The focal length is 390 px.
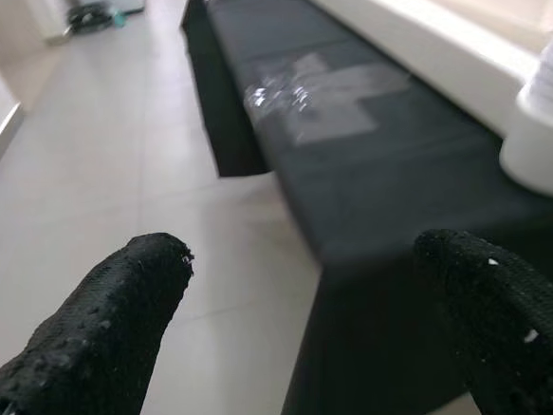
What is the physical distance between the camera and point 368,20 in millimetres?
369

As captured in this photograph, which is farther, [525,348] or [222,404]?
[222,404]

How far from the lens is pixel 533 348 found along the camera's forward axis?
61 millimetres

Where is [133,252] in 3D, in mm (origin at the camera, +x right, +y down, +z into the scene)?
(-31, 10, 84)

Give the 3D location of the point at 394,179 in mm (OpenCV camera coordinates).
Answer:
(64, -15, 210)

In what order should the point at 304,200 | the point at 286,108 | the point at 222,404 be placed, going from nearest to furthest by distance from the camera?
the point at 304,200
the point at 286,108
the point at 222,404

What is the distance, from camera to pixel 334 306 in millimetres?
163

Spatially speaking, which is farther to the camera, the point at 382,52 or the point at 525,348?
the point at 382,52

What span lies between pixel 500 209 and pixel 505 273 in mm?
127

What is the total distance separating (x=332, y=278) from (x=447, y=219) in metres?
0.06

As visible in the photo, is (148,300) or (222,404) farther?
(222,404)

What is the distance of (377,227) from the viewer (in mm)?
183

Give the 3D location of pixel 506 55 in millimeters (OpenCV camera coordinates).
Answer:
(135, -89, 226)

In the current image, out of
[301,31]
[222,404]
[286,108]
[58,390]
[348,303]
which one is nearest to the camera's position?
[58,390]

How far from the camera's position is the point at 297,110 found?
28.1 cm

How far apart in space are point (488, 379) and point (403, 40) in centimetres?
30.2

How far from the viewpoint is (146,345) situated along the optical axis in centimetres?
7.6

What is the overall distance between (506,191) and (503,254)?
0.431ft

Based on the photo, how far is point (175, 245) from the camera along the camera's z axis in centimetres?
9.7

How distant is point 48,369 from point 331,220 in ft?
0.49

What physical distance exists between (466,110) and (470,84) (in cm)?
1.7

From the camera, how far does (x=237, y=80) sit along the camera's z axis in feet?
1.11

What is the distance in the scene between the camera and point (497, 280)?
0.235 ft
